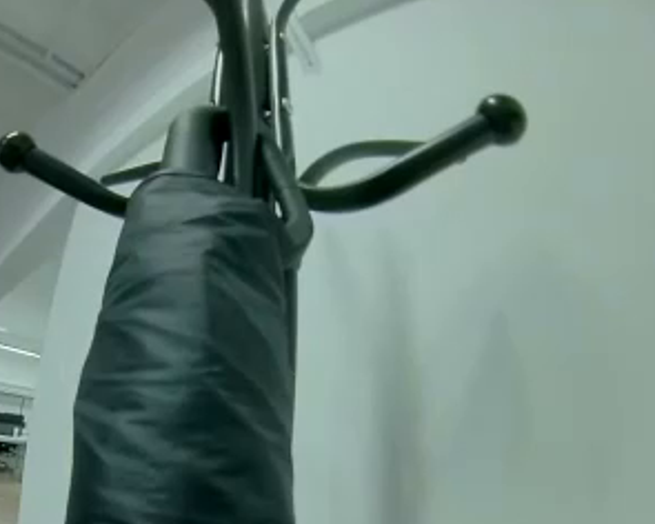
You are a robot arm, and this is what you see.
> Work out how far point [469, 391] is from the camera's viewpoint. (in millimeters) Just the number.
398
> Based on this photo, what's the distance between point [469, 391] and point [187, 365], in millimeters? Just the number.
402
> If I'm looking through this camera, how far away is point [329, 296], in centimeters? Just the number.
53.0
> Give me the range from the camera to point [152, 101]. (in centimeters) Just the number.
111.7
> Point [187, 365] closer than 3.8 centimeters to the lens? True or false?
False.
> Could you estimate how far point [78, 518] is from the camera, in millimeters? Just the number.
48
